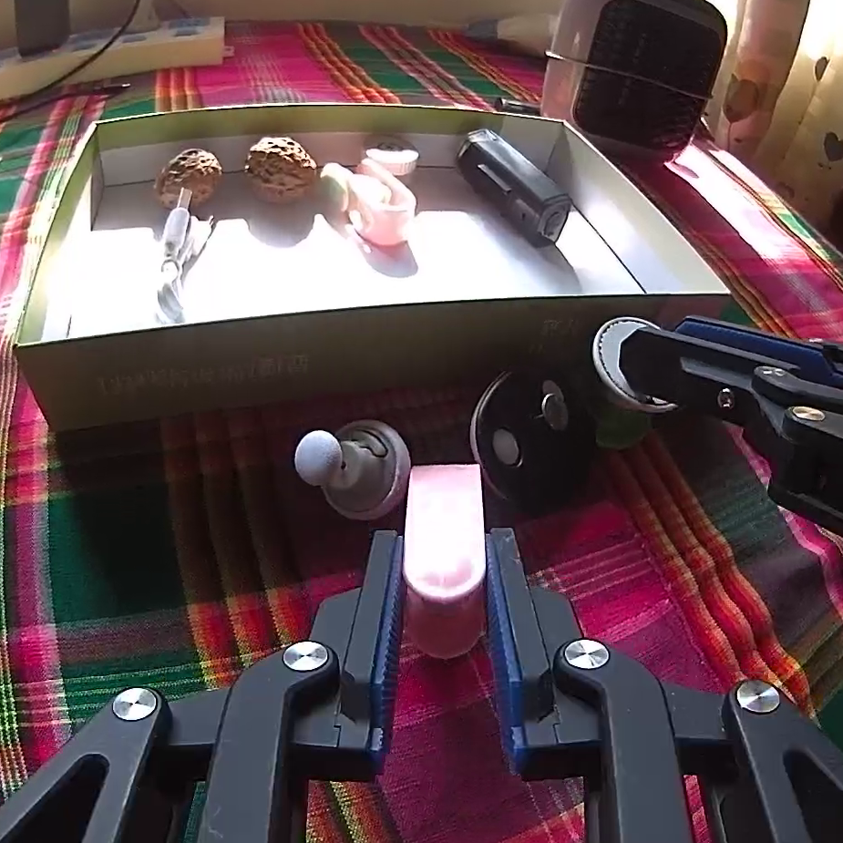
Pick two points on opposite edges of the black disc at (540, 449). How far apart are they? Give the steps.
Actual span ≈ 4.2 cm
Opposite edges: (495, 378), (571, 498)
Apparent span = √((571 − 495)² + (498 − 378)²) = 142 px
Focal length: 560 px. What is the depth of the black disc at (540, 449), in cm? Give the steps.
Distance = focal length × actual span ÷ apparent span = 560 × 4.2 ÷ 142 = 16.6 cm
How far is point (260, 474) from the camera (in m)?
0.148
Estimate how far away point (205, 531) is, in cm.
13.4
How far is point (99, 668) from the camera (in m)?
0.105
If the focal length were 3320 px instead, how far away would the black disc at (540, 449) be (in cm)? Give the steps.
Distance = focal length × actual span ÷ apparent span = 3320 × 4.2 ÷ 142 = 98.2 cm
